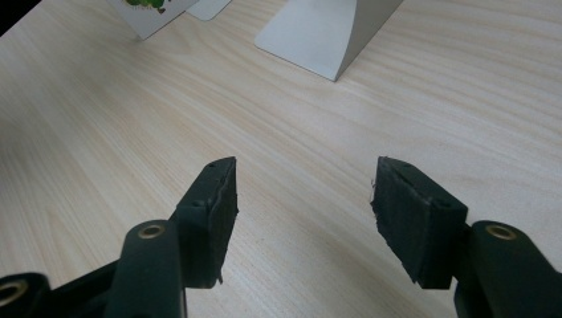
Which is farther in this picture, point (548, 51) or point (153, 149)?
point (153, 149)

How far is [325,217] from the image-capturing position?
0.160m

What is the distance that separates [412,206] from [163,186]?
0.171 meters

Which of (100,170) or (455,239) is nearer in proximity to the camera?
(455,239)

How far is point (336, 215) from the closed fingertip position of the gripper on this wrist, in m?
0.057

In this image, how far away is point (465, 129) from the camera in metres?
0.157

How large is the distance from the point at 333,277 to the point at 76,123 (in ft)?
0.840

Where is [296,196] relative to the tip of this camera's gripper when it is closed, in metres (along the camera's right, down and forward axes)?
(0.000, 0.016, 0.058)

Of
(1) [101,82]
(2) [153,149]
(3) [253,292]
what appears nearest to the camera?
(3) [253,292]

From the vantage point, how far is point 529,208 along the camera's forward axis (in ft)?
0.440

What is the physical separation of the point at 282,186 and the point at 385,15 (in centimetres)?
13.6

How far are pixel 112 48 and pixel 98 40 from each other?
0.096ft

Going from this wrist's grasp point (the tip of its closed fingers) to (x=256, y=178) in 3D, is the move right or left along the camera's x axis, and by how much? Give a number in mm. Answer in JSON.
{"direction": "left", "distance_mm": 24}

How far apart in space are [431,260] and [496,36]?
6.74 inches

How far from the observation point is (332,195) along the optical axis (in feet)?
0.538

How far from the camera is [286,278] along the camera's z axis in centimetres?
15.3

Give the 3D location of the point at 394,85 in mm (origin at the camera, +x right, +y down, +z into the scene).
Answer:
(72, -46, 180)

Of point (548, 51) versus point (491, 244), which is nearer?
point (491, 244)

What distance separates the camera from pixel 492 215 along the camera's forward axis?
13.8 cm

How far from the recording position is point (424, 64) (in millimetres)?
181

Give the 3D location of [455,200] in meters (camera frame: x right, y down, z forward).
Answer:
(0.043, 0.010, 0.070)

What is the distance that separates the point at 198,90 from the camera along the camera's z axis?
0.229 m

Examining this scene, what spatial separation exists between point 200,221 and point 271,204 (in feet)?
0.339

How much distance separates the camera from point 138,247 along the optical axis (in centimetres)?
6.2

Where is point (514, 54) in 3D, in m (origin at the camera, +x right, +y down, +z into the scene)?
(0.136, -0.060, 0.166)

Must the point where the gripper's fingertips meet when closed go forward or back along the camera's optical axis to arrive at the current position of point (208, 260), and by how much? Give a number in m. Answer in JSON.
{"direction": "back", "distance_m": 0.040}

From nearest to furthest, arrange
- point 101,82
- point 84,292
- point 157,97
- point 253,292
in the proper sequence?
point 84,292
point 253,292
point 157,97
point 101,82
